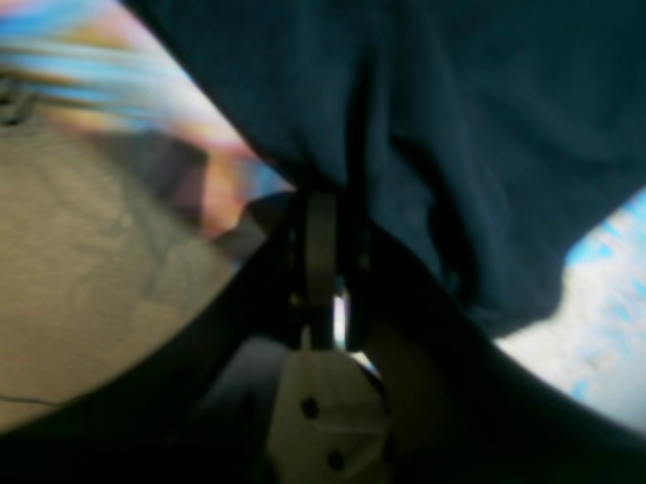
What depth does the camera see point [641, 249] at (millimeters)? 235 mm
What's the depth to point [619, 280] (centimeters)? 24.2 cm
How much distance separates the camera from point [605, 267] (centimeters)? 22.5 cm
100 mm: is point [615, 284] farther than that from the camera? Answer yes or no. yes
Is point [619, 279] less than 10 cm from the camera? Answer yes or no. no
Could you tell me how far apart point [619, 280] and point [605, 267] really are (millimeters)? 31 mm
